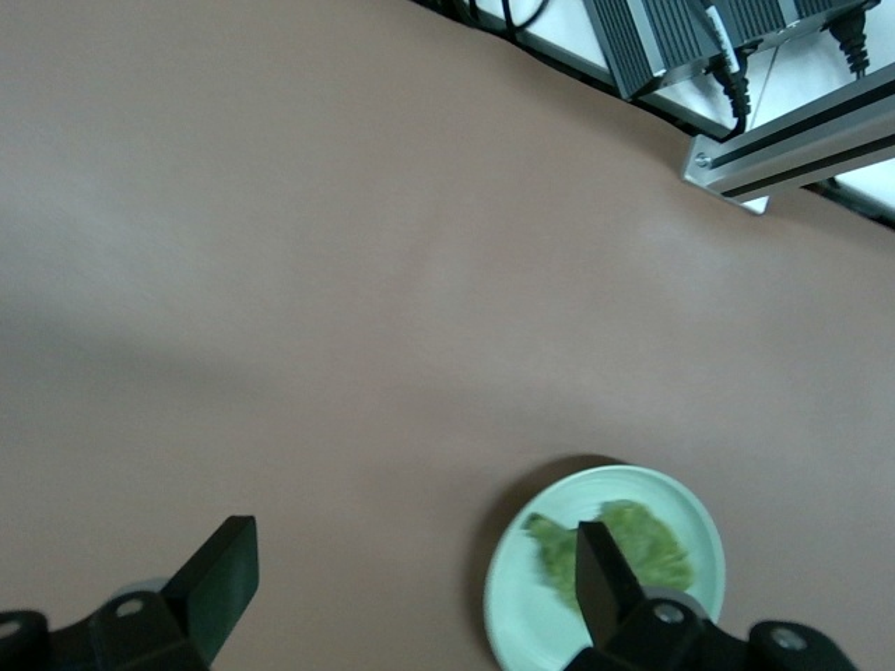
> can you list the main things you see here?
a plate, a lettuce leaf, gripper fingers, a metal beam, cables, a ribbed metal box
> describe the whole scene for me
a two-fingered gripper is held over a plain beige-brown surface, with one finger in front of a pale round plate that has a green leaf on it. in the top right corner there's a metal beam, some black cables and a ribbed grey box.
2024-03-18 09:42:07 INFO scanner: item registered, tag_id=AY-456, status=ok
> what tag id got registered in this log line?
the tag id is AY-456.
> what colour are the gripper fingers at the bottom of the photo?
black
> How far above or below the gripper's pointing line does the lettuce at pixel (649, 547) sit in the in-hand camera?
Down: 13.0 centimeters
